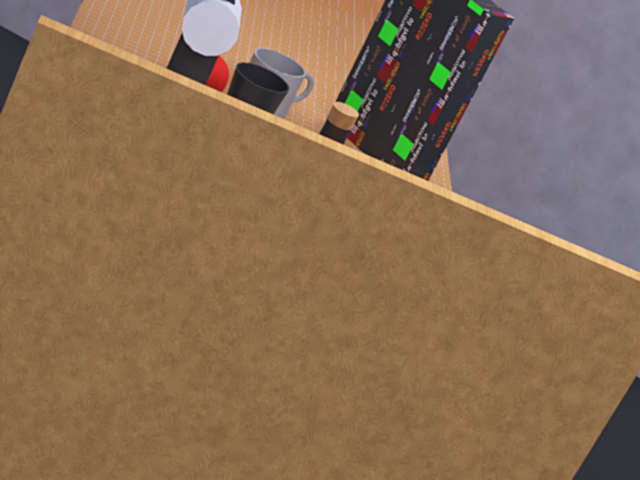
From the camera's viewpoint, is the box at pixel (420, 77) closer in than the point at (349, 257)?
=> no
From the camera's viewpoint, is the point at (603, 397) closer in than the point at (218, 81)?
=> yes
Can you measure the box at pixel (420, 77) to the point at (378, 47), in m?
=> 0.10 metres
Compute the depth of the point at (293, 90) in camera coordinates. Give it in m.
=> 2.59 metres
Let me know the depth of the point at (378, 47). Give it in m.
=> 2.62 metres
Distance from camera to the point at (282, 65): does it exceed 1.3 metres?
=> yes
How far does the camera sit from the point at (279, 94), in m?
=> 2.39 metres
